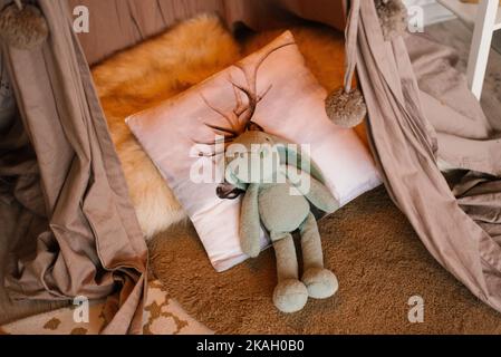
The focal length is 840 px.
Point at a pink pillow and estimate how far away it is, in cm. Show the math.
Pixel: (273, 116)
Endpoints: (157, 165), (352, 129)
Apparent size = sqrt((352 - 157)^2 + (165 - 129)^2) = 198 px
True size ≈ 35.2 cm
Depth = focal length * true size / apparent size = 840 * 35.2 / 198 = 149.3 cm
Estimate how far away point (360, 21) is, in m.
1.270
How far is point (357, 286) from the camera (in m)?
1.443
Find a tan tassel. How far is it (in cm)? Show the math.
Pixel: (346, 107)
Endpoints: (326, 100), (366, 114)
Apparent size = sqrt((366 - 326)^2 + (114 - 100)^2) = 42 px
True size ≈ 6.6 cm
Depth = focal length * true size / apparent size = 840 * 6.6 / 42 = 132.0 cm
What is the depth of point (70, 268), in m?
1.431
